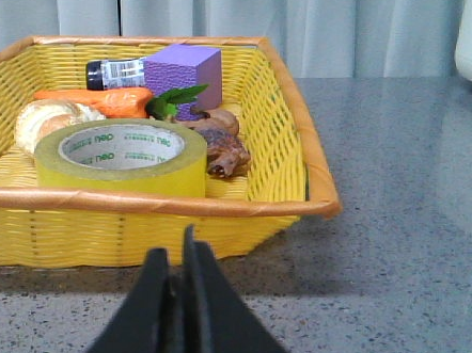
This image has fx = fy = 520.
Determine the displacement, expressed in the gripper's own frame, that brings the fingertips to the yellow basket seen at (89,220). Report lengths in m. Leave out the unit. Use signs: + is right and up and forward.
-0.045, -0.059, 0.136
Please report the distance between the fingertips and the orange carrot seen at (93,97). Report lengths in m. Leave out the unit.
0.413
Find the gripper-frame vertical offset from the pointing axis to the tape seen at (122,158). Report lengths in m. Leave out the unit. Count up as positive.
-0.075
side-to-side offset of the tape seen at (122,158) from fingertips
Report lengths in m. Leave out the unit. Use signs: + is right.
-0.040
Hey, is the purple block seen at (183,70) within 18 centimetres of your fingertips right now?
No.
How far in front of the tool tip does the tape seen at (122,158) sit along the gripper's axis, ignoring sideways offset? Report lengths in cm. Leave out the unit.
25.8
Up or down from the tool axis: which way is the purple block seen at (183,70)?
down
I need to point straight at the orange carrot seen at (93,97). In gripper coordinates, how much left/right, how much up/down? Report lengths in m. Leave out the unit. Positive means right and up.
-0.081, -0.069
